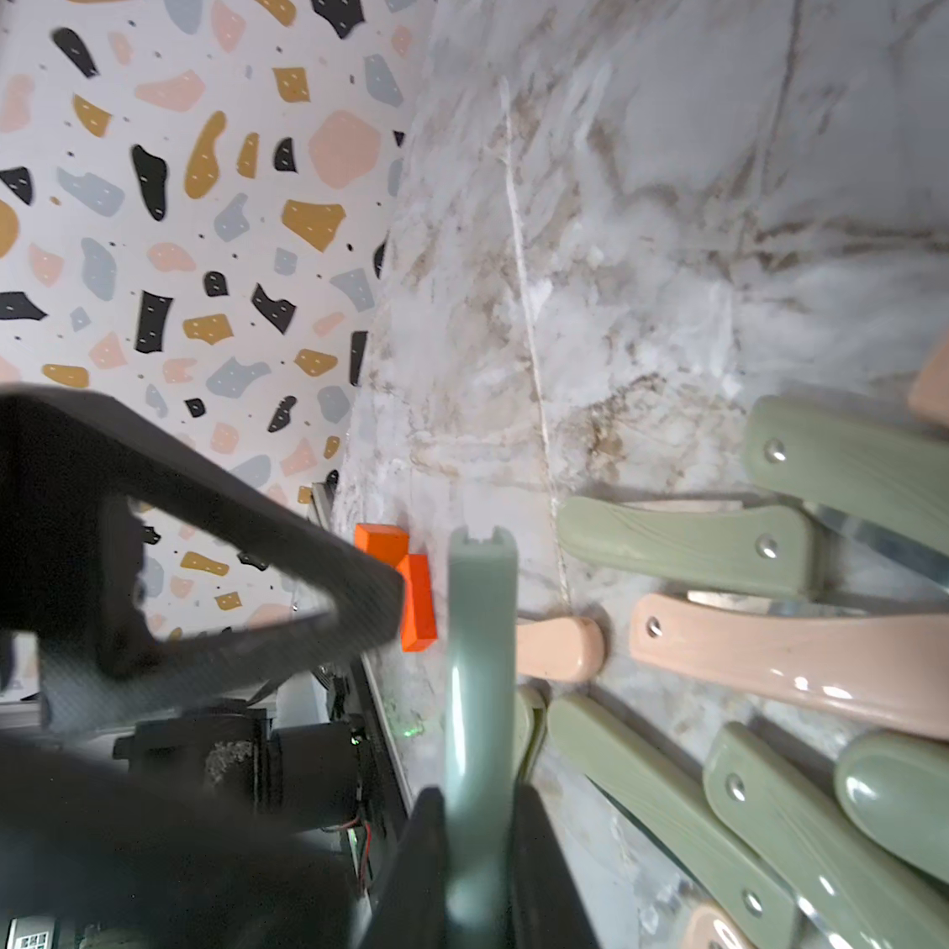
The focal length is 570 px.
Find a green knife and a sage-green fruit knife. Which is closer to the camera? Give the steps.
Green knife: pixel (897, 933), depth ≈ 10.7 cm
Sage-green fruit knife: pixel (656, 793), depth ≈ 16.6 cm
Depths: 10.7 < 16.6
Closer to the camera: green knife
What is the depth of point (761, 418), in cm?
14.6
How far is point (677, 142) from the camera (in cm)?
19.0
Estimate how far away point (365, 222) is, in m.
0.524
